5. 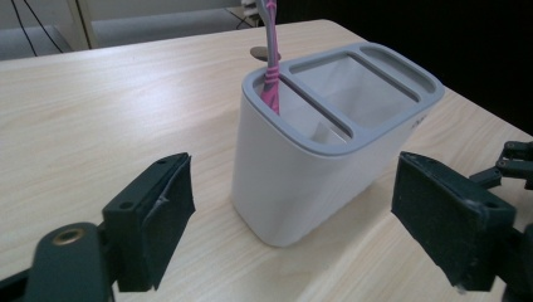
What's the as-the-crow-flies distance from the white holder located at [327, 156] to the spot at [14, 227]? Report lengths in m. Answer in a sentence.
It's about 0.212 m.
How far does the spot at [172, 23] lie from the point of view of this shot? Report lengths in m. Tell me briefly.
Close to 1.784 m.
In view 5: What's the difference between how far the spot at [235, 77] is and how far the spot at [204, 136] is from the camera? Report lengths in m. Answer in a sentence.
Depth difference is 0.086 m.
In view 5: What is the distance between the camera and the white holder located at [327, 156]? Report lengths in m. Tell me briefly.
0.127 m or so.
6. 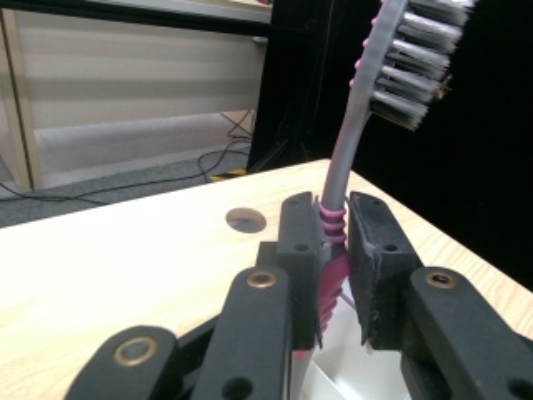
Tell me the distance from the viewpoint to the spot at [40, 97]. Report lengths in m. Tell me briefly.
About 1.249 m from the camera.
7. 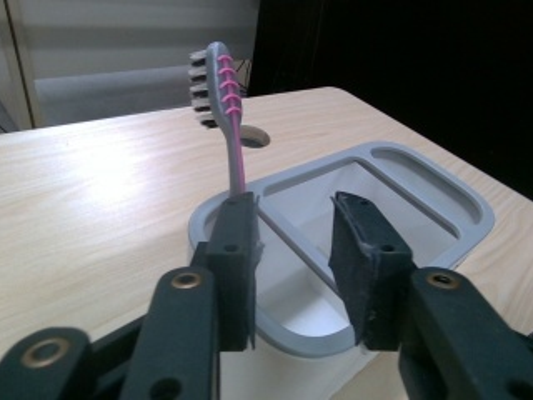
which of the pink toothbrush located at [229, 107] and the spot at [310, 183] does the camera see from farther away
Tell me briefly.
Looks like the spot at [310, 183].
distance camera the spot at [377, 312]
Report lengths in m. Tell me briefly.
Estimated at 0.078 m.
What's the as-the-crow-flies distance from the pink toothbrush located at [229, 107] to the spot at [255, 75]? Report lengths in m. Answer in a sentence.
I'd say 1.444 m.
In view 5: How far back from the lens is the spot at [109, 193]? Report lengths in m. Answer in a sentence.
It's roughly 0.213 m from the lens.
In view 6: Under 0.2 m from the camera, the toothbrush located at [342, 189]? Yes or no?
yes
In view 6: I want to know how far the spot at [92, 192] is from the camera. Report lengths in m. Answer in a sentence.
It's about 1.491 m away.
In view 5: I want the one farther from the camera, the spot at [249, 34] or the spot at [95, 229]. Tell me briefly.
The spot at [249, 34].
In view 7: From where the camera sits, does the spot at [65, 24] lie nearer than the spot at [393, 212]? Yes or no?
no
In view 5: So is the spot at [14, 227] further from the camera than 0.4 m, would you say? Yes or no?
no
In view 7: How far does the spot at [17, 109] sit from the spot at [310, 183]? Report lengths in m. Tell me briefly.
Roughly 1.430 m in a straight line.
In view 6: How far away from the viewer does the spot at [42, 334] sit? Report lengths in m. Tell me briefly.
Somewhere near 0.278 m.
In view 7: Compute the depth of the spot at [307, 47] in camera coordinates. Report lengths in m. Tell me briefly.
Roughly 1.336 m from the viewpoint.
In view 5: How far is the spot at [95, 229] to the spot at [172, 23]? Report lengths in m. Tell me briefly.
Estimated: 2.007 m.
